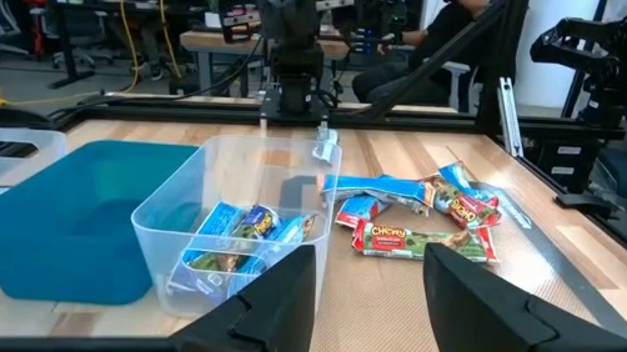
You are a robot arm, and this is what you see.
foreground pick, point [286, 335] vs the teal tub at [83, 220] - point [286, 335]
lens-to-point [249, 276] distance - 27.8 cm
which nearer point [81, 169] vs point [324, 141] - point [81, 169]
